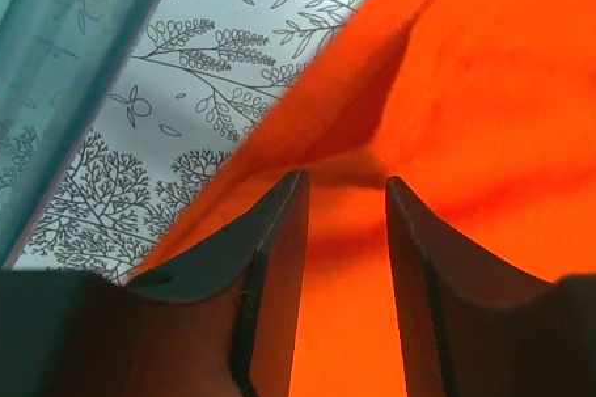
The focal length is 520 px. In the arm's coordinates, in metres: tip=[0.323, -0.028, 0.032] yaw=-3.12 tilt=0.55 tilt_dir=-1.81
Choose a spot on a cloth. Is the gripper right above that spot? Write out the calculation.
Cloth: at (577, 106)
Spot straight below the gripper: (337, 170)
Error right in the image ≈ 0.075 m
Error up in the image ≈ 0.019 m
Image right, in the arm's axes = (cos(yaw), sin(yaw)) = (cos(-3.12), sin(-3.12)) = (-1.000, -0.022)
Image up, in the arm's axes = (-sin(yaw), cos(yaw)) = (0.022, -1.000)
Move = error right × image right + error up × image up = 0.075 × (-1.000, -0.022) + 0.019 × (0.022, -1.000) = (-0.075, -0.021) m
New position = tip + move = (0.323, -0.028) + (-0.075, -0.021) = (0.248, -0.049) m
Distance to move = √((-0.075)² + (-0.021)²) = 0.078 m
Lined up (within 0.02 m)? 0.078 ≥ 0.02, so no
